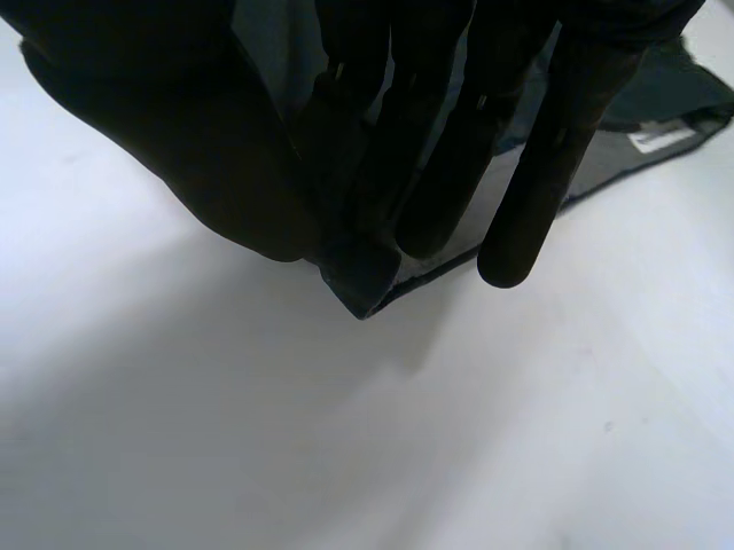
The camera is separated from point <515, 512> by 17cm.
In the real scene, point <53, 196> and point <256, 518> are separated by 13cm, point to point.
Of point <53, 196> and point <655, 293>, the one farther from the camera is point <655, 293>.
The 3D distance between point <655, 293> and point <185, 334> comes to 24cm.
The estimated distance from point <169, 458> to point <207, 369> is 3cm.
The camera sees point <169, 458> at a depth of 14cm.
